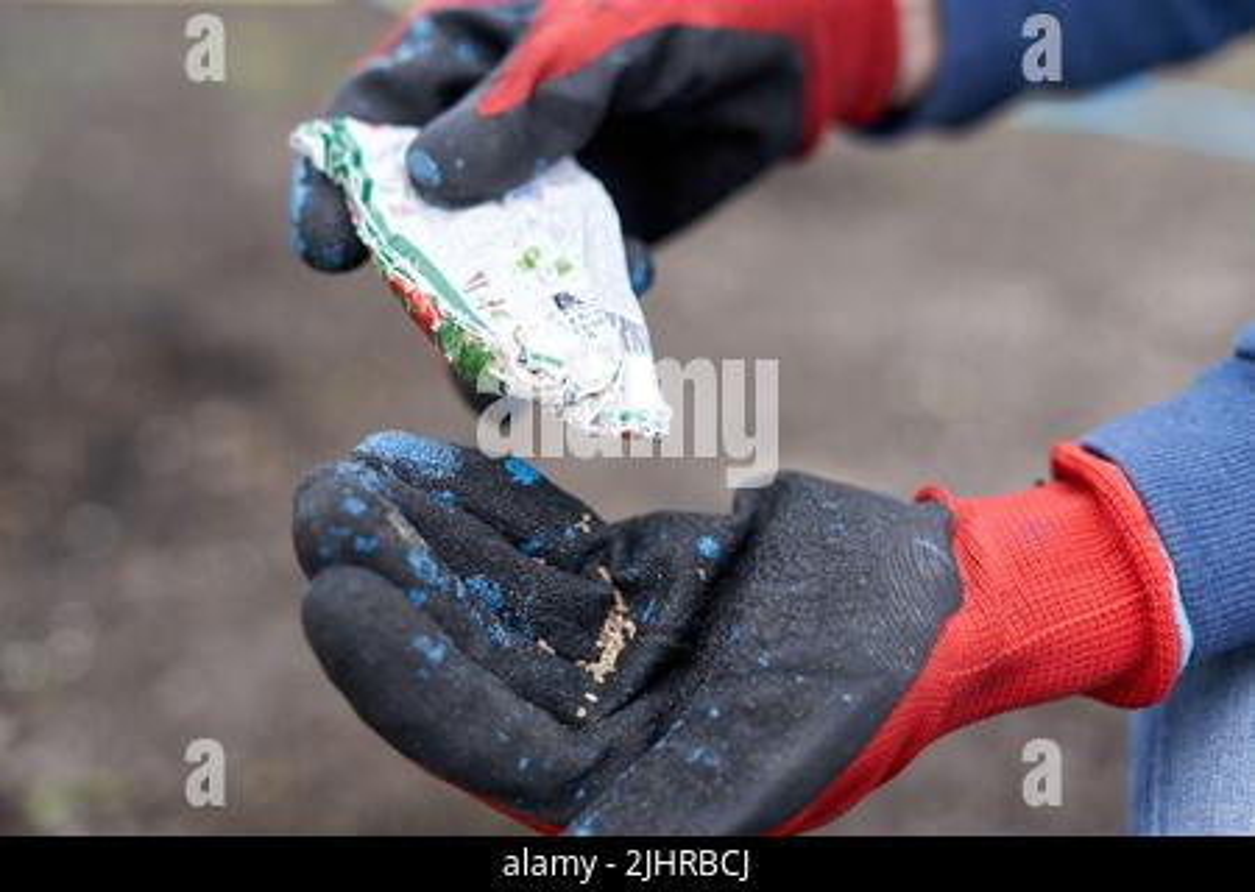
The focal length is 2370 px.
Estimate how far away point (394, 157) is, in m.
0.59
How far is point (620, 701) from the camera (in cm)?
51.0
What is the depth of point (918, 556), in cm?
51.8
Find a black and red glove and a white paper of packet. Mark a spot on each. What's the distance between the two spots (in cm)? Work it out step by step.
Black and red glove: at (715, 628), depth ≈ 51.4 cm
White paper of packet: at (506, 280), depth ≈ 54.3 cm
Offset across the image ≈ 9.1 cm
Depth offset = 54.3 - 51.4 = 2.9 cm
Distance = √(offset across the image² + depth offset²) = √(9.1² + 2.9²) = 9.6 cm
